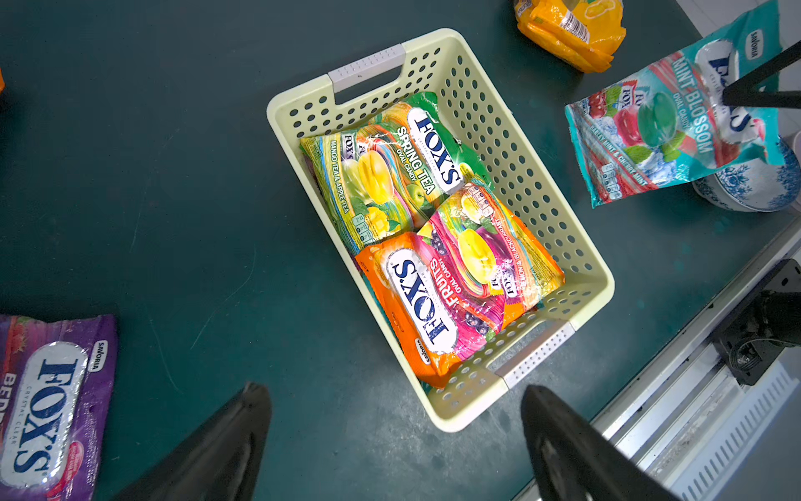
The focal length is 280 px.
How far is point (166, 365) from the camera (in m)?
0.255
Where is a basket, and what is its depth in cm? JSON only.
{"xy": [443, 68], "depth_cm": 31.4}
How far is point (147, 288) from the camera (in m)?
0.264
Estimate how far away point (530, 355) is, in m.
0.232
